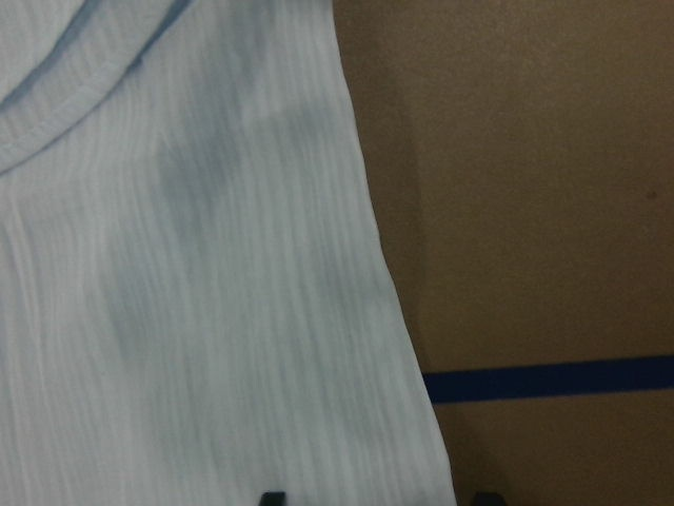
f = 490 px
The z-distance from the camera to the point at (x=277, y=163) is 15.8 centimeters.
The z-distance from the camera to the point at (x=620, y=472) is 14.3 centimeters.
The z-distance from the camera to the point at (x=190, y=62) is 16.3 centimeters.
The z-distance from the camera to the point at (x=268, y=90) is 15.7 centimeters.
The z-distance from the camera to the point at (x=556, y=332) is 14.8 centimeters.
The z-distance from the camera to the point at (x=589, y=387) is 14.6 centimeters.
